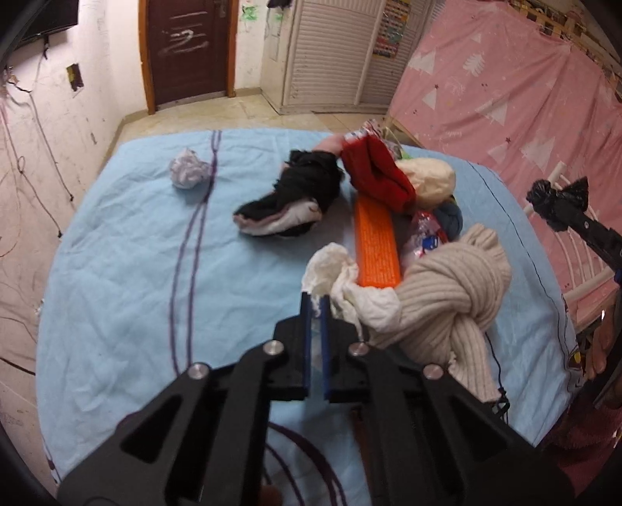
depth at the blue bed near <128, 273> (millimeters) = 128
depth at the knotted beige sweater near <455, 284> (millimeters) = 99
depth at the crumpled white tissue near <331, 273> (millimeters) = 133
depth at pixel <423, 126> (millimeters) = 1374
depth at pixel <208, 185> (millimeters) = 187
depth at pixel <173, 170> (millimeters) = 164
